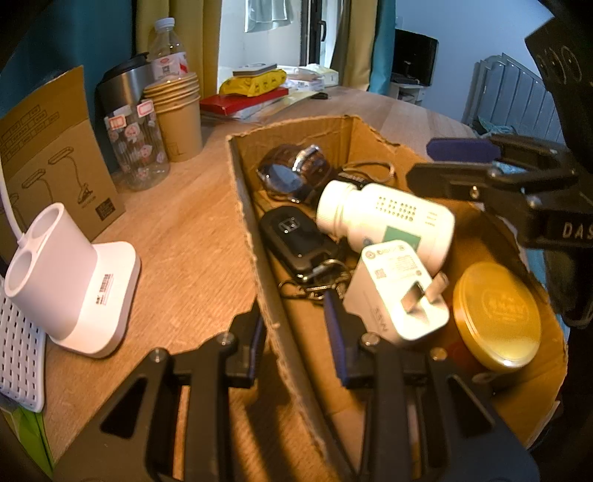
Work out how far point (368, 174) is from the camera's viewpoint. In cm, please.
19.6 cm.

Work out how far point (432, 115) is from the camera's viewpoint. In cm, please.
46.8 cm.

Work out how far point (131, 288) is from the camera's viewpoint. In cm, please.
13.7 cm.

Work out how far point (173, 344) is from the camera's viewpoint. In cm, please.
12.0 cm.

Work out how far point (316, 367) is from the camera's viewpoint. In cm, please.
11.5 cm.

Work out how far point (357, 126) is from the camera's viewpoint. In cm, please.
19.2 cm.

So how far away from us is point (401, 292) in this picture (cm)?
8.4 cm.

